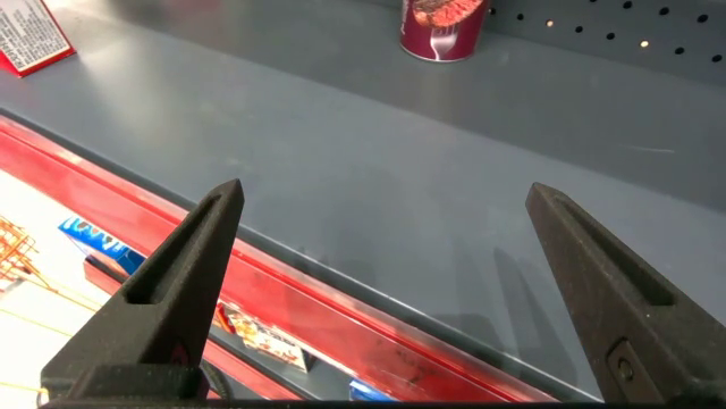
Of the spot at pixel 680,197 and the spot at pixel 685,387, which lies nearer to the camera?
spot at pixel 685,387
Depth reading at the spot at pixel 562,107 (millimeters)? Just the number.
266
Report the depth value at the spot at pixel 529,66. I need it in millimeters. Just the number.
298
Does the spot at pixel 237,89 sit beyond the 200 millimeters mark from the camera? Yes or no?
yes
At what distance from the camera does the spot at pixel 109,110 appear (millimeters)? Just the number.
263
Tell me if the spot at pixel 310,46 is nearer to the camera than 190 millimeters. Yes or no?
no
